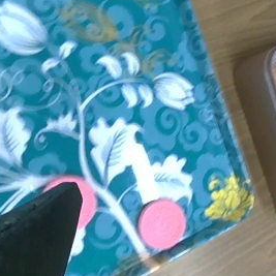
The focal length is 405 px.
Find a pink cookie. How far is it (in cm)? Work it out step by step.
Position in the image: (162, 222)
Edges: (162, 198), (162, 249)
Span in the image = 249 - 198 = 51 px
Physical span ≈ 4.4 cm
Depth = focal length * physical span / span in the image = 405 * 4.4 / 51 = 34.9 cm
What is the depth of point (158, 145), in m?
0.364
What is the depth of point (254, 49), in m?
0.426
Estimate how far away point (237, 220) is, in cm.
38.6
